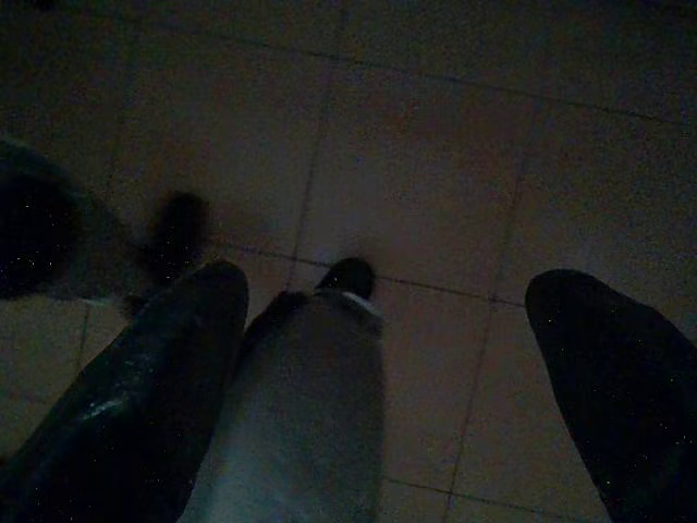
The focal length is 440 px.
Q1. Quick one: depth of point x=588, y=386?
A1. 0.076 m

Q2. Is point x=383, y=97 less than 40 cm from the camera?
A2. no

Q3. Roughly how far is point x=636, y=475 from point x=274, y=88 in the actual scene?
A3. 0.637 m

